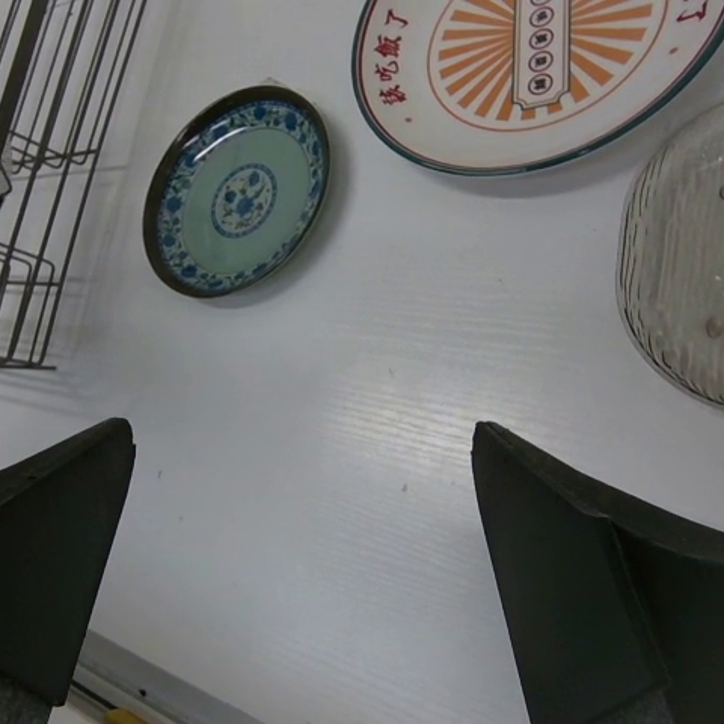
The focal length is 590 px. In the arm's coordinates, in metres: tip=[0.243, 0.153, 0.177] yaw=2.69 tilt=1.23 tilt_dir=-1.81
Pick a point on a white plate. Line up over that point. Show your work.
White plate: pixel (475, 86)
Going straight down, the gripper lands at: (482, 485)
Offset right in the image ≈ 0.016 m
Offset up in the image ≈ 0.218 m
Image right, in the arm's axes = (cos(yaw), sin(yaw)) = (cos(2.69), sin(2.69)) = (-0.900, 0.436)
Image up, in the arm's axes = (-sin(yaw), cos(yaw)) = (-0.436, -0.900)
Move = offset right × image right + offset up × image up = 0.016 × (-0.900, 0.436) + 0.218 × (-0.436, -0.900) = (-0.109, -0.189) m
Target = tip + move = (0.243, 0.153) + (-0.109, -0.189) = (0.134, -0.036) m
Length of the move = √((-0.109)² + (-0.189)²) = 0.218 m
Lined up already (within 0.02 m)? 0.218 ≥ 0.02, so no
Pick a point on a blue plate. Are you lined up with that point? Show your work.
Blue plate: pixel (237, 192)
Going straight down, the gripper lands at: (482, 485)
Offset right in the image ≈ -0.149 m
Offset up in the image ≈ 0.201 m
Image right, in the arm's axes = (cos(yaw), sin(yaw)) = (cos(2.69), sin(2.69)) = (-0.900, 0.436)
Image up, in the arm's axes = (-sin(yaw), cos(yaw)) = (-0.436, -0.900)
Move = offset right × image right + offset up × image up = -0.149 × (-0.900, 0.436) + 0.201 × (-0.436, -0.900) = (0.046, -0.246) m
Target = tip + move = (0.243, 0.153) + (0.046, -0.246) = (0.289, -0.093) m
Length of the move = √(0.046² + (-0.246)²) = 0.250 m
Lined up (within 0.02 m)? 0.250 ≥ 0.02, so no
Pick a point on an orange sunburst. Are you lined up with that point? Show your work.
Orange sunburst: pixel (515, 64)
Going straight down, the gripper lands at: (482, 485)
Offset right in the image ≈ 0.039 m
Offset up in the image ≈ 0.224 m
Image right, in the arm's axes = (cos(yaw), sin(yaw)) = (cos(2.69), sin(2.69)) = (-0.900, 0.436)
Image up, in the arm's axes = (-sin(yaw), cos(yaw)) = (-0.436, -0.900)
Move = offset right × image right + offset up × image up = 0.039 × (-0.900, 0.436) + 0.224 × (-0.436, -0.900) = (-0.133, -0.185) m
Target = tip + move = (0.243, 0.153) + (-0.133, -0.185) = (0.110, -0.032) m
Length of the move = √((-0.133)² + (-0.185)²) = 0.228 m
Lined up (within 0.02 m)? 0.228 ≥ 0.02, so no
